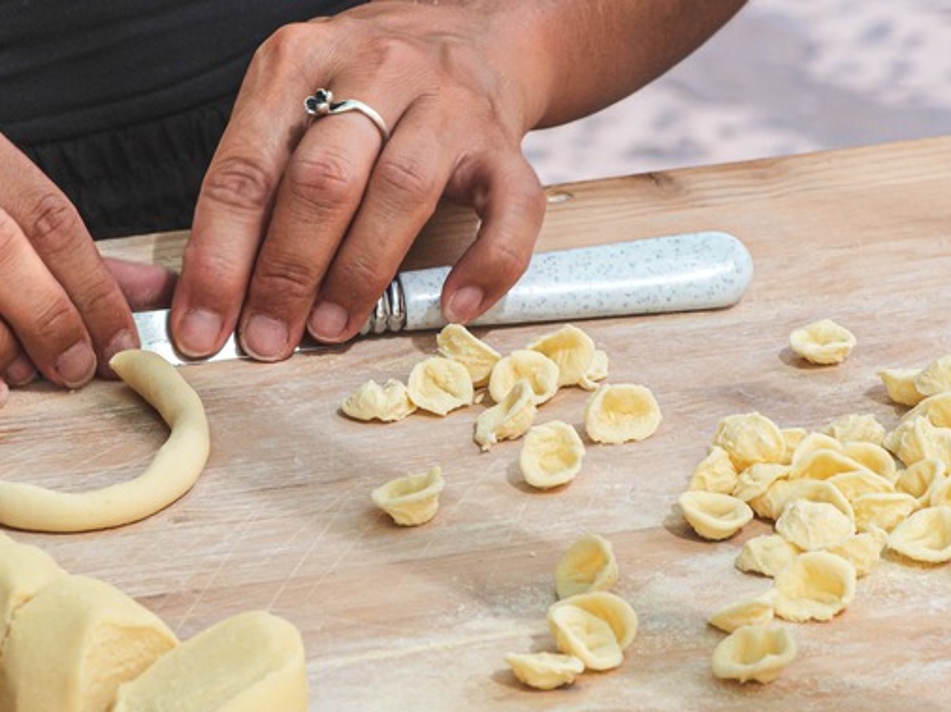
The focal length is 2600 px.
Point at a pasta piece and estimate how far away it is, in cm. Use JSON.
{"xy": [754, 654], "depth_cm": 55.8}
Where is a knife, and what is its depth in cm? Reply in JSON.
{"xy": [552, 289], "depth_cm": 70.1}
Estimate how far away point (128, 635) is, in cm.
53.9
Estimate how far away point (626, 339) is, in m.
0.694
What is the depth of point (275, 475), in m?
0.637
